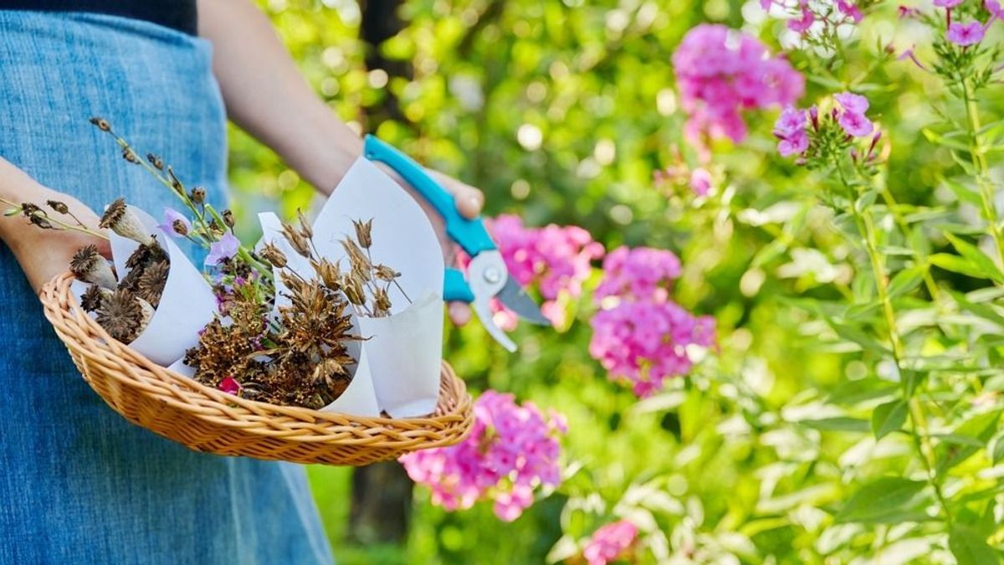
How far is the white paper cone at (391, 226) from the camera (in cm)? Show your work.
Edges: (321, 206), (442, 304)
Actual size ~ 10.0 cm
Apparent size = sqrt((442 - 321)**2 + (304 - 206)**2) = 156 px
Focal length ~ 2490 px
Depth = focal length * actual size / apparent size = 2490 * 10.0 / 156 = 159.6 cm
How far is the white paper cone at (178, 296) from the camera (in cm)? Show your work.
Edges: (109, 231), (198, 341)
Actual size ~ 8.6 cm
Apparent size = sqrt((198 - 109)**2 + (341 - 231)**2) = 141 px
Depth = focal length * actual size / apparent size = 2490 * 8.6 / 141 = 151.9 cm
